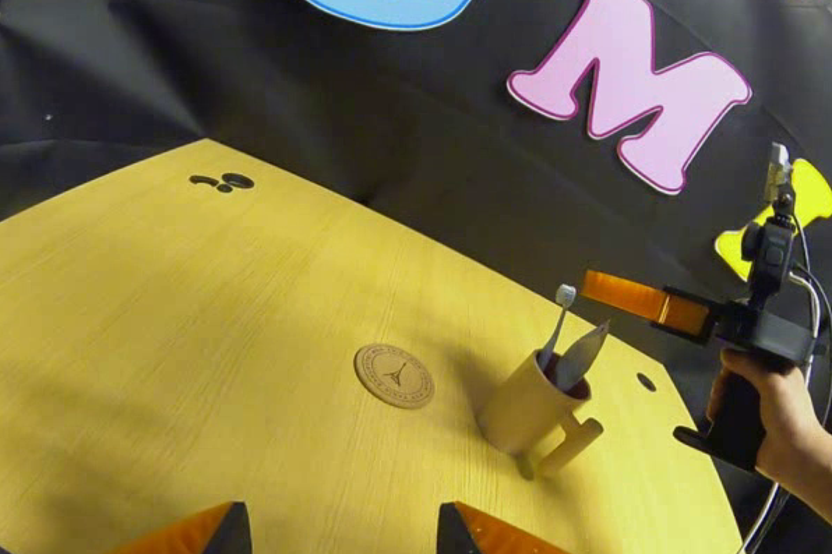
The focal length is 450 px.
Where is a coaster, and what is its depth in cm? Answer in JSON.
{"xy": [394, 376], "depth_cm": 44.4}
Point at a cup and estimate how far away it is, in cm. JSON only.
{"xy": [525, 410], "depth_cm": 40.0}
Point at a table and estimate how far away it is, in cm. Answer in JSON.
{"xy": [88, 362], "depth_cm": 29.5}
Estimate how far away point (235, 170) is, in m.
0.678
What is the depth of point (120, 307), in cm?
35.3
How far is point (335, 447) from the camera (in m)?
0.343
